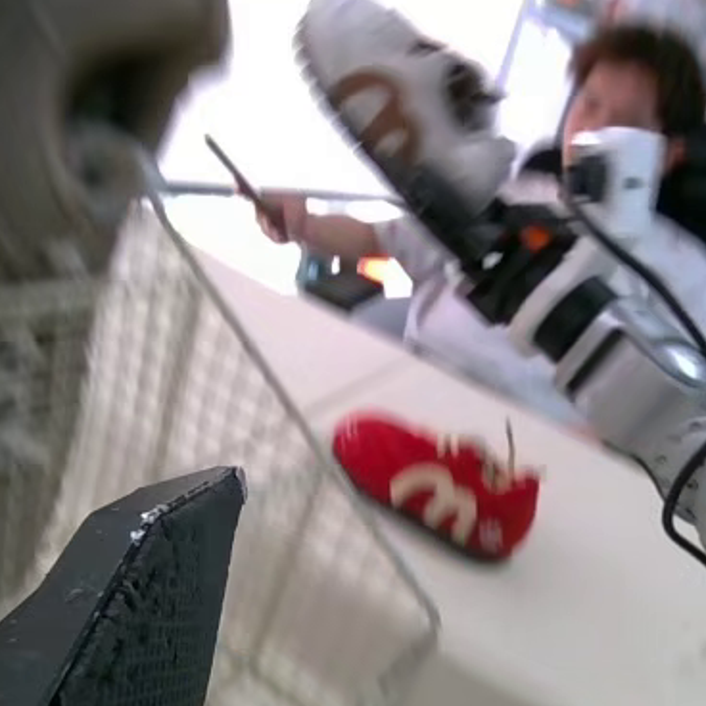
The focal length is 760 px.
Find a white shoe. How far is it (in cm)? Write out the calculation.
Position in the image: (415, 106)
Opposite edges: (357, 144), (450, 50)
Size in the image = √((450 - 357)² + (144 - 50)²) = 132 px
True size ≈ 5.7 cm
Depth = focal length × true size / size in the image = 760 × 5.7 / 132 = 32.8 cm
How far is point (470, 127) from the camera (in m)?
0.342
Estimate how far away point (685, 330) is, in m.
0.356
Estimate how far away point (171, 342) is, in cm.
29.0
